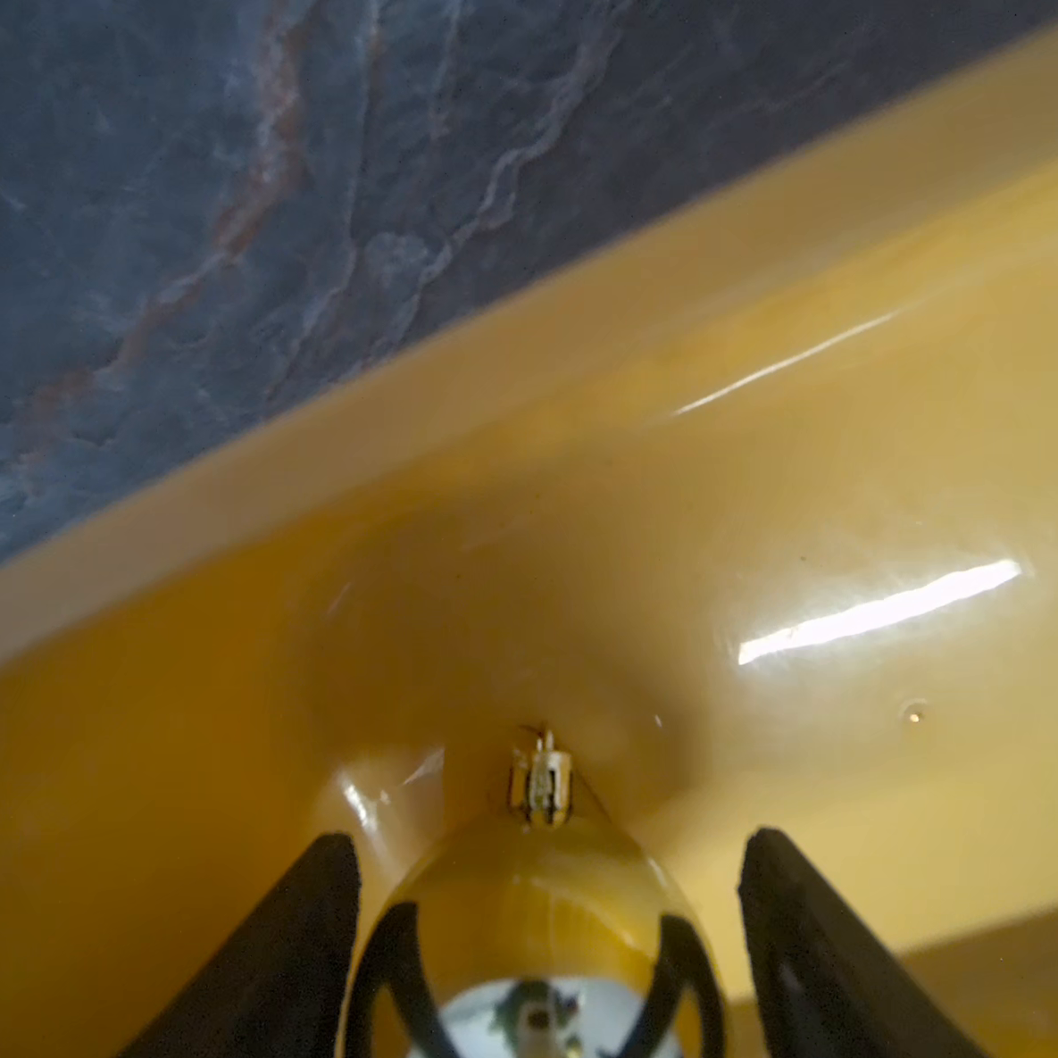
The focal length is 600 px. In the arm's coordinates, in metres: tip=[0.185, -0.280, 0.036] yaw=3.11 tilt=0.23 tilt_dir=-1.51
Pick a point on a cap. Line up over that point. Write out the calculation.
Cap: pixel (541, 778)
Going straight down, the gripper lands at: (537, 799)
Gap right in the image ~ 0.001 m
Gap up in the image ~ 0.003 m
Image right, in the arm's axes = (cos(yaw), sin(yaw)) = (cos(3.11), sin(3.11)) = (-1.000, 0.032)
Image up, in the arm's axes = (-sin(yaw), cos(yaw)) = (-0.032, -1.000)
Move = gap right * image right + gap up * image up = 0.001 * (-1.000, 0.032) + 0.003 * (-0.032, -1.000) = (-0.001, -0.003) m
New position = tip + move = (0.185, -0.280) + (-0.001, -0.003) = (0.184, -0.283) m
Length of the move = sqrt((-0.001)**2 + (-0.003)**2) = 0.003 m
Lined up already (within 0.02 m)? 0.003 < 0.02, so yes
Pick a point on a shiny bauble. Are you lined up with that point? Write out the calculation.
Shiny bauble: pixel (533, 919)
Going straight down, the gripper lands at: (537, 799)
Gap right in the image ~ 0.001 m
Gap up in the image ~ 0.013 m, after correcting for the viewing angle (in raw pixels, the point is below the landing spot)
Image right, in the arm's axes = (cos(yaw), sin(yaw)) = (cos(3.11), sin(3.11)) = (-1.000, 0.032)
Image up, in the arm's axes = (-sin(yaw), cos(yaw)) = (-0.032, -1.000)
Move = gap right * image right + gap up * image up = 0.001 * (-1.000, 0.032) + 0.013 * (-0.032, -1.000) = (-0.001, -0.013) m
New position = tip + move = (0.185, -0.280) + (-0.001, -0.013) = (0.184, -0.293) m
Length of the move = sqrt((-0.001)**2 + (-0.013)**2) = 0.013 m
Lined up (within 0.02 m)? 0.013 < 0.02, so yes
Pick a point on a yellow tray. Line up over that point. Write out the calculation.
Yellow tray: pixel (877, 416)
Going straight down, the gripper lands at: (537, 799)
Gap right in the image ~ 0.055 m
Gap up in the image ~ 0.065 m
Image right, in the arm's axes = (cos(yaw), sin(yaw)) = (cos(3.11), sin(3.11)) = (-1.000, 0.032)
Image up, in the arm's axes = (-sin(yaw), cos(yaw)) = (-0.032, -1.000)
Move = gap right * image right + gap up * image up = 0.055 * (-1.000, 0.032) + 0.065 * (-0.032, -1.000) = (-0.057, -0.063) m
New position = tip + move = (0.185, -0.280) + (-0.057, -0.063) = (0.128, -0.343) m
Length of the move = sqrt((-0.057)**2 + (-0.063)**2) = 0.085 m
Lined up already (within 0.02 m)? 0.085 >= 0.02, so no
